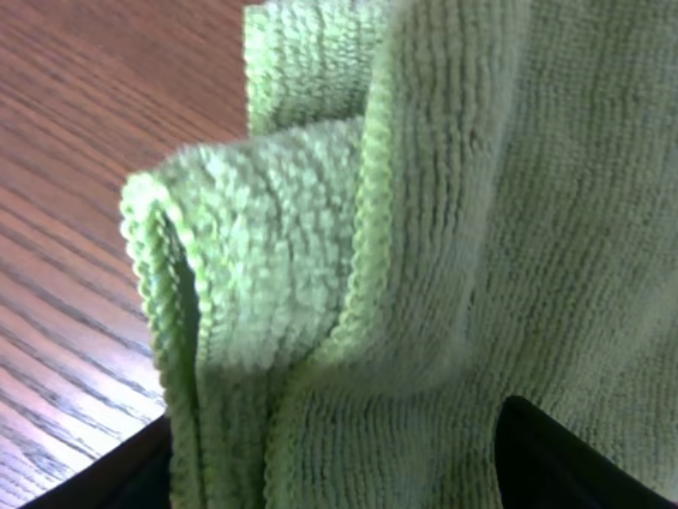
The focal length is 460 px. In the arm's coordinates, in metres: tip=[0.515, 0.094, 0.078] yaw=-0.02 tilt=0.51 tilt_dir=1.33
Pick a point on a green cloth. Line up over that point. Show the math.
Green cloth: at (342, 253)
Going straight down, the gripper lands at: (348, 418)
Gap right in the image ≈ -0.005 m
Gap up in the image ≈ 0.033 m
Image right, in the arm's axes = (cos(yaw), sin(yaw)) = (cos(-0.02), sin(-0.02)) = (1.000, -0.020)
Image up, in the arm's axes = (-sin(yaw), cos(yaw)) = (0.020, 1.000)
Move = gap right · image right + gap up · image up = -0.005 · (1.000, -0.020) + 0.033 · (0.020, 1.000) = (-0.004, 0.033) m
Target = tip + move = (0.515, 0.094) + (-0.004, 0.033) = (0.511, 0.127) m
Length of the move = √((-0.004)² + 0.033²) = 0.033 m
Lined up before moving (within 0.02 m)? 0.033 ≥ 0.02, so no
